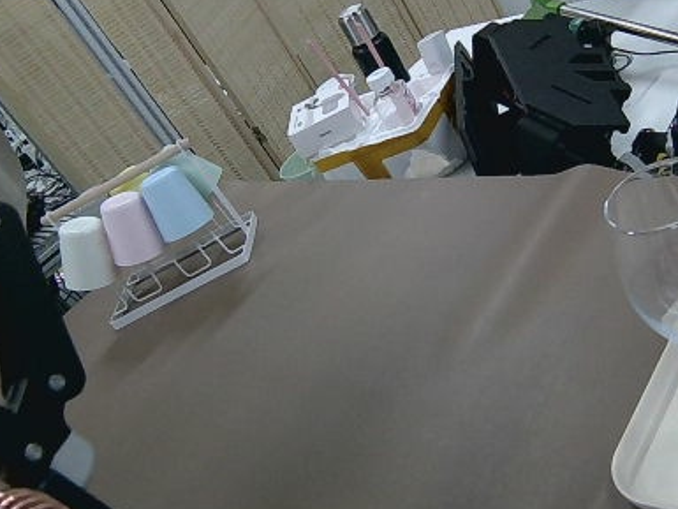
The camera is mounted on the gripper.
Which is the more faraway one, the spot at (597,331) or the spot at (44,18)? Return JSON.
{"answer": "spot at (44,18)"}

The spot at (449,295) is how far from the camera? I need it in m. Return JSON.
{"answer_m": 0.81}

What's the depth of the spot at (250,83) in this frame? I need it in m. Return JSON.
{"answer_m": 2.08}

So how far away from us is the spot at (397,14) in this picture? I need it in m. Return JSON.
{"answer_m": 2.48}

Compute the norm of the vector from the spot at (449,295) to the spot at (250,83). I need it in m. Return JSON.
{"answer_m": 1.40}

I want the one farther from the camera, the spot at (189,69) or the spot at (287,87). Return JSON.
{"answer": "spot at (287,87)"}

